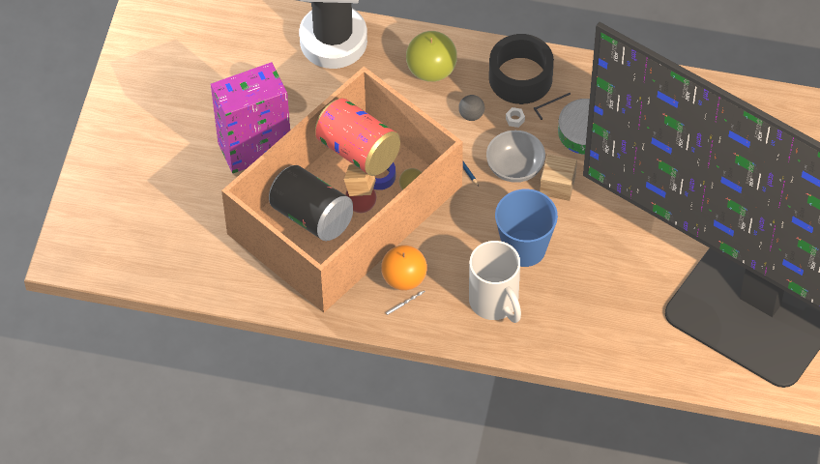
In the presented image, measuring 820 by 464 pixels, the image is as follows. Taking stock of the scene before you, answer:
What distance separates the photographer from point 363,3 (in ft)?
16.77

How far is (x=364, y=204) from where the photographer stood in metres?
3.91

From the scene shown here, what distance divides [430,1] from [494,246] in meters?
1.39

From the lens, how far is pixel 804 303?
385.1cm

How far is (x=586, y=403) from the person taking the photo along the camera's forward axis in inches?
183.01

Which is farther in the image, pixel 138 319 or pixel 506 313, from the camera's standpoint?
pixel 138 319

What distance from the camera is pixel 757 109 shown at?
345.9cm

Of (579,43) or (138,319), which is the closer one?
(138,319)

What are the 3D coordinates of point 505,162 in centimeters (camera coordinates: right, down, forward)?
(14.4, -10.4, 399.1)

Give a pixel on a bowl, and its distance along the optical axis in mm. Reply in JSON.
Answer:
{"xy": [515, 156], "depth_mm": 3997}

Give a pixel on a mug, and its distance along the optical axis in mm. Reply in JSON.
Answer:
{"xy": [495, 281], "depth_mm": 3882}

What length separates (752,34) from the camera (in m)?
5.07

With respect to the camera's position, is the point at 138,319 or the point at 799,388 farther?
the point at 138,319

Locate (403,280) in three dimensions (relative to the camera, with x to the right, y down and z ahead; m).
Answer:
(-0.009, 0.071, 3.837)

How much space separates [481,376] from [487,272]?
2.733 ft

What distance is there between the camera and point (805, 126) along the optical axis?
4027mm

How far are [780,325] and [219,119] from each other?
0.88 metres

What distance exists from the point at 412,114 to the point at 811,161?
699mm

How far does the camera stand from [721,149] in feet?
11.71
